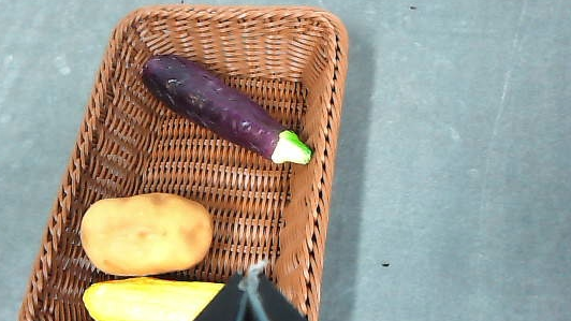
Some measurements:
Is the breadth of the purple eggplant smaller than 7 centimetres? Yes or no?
Yes.
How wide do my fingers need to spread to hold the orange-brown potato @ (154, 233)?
Maybe 5.4 centimetres.
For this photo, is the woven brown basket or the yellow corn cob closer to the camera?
Closer: the yellow corn cob
